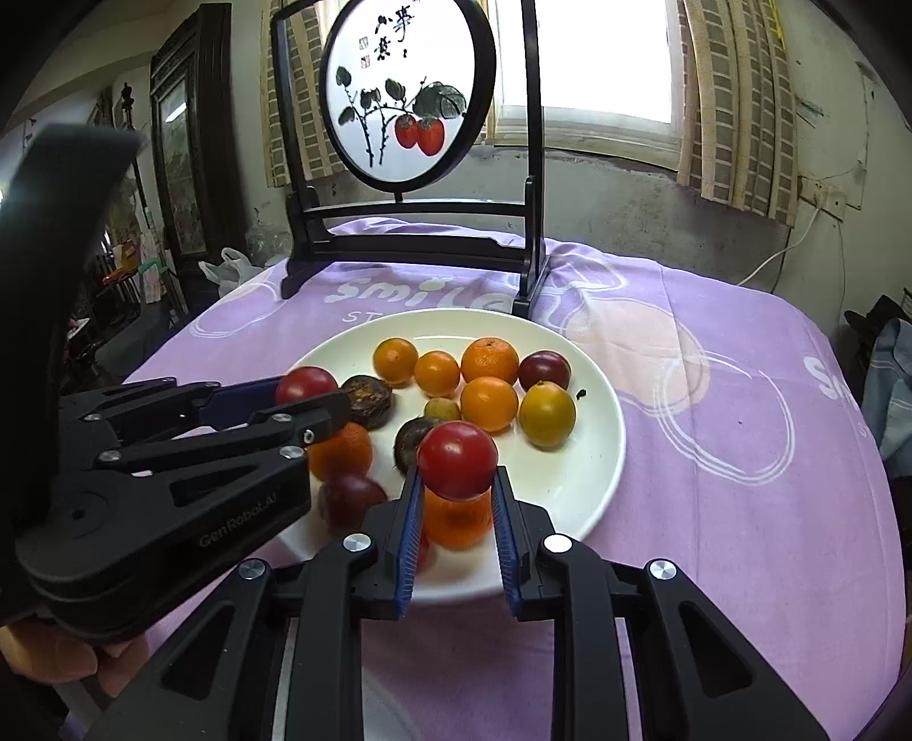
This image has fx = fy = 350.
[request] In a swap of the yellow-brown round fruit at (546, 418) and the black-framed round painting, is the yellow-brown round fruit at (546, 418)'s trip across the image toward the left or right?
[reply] left
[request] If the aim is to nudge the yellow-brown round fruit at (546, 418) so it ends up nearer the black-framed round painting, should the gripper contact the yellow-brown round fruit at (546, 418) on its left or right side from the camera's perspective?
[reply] right
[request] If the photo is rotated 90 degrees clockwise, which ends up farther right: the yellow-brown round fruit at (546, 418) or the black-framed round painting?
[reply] the black-framed round painting
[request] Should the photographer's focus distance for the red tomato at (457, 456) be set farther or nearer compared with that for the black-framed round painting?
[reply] nearer
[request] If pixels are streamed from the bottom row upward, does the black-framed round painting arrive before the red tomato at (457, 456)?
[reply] no
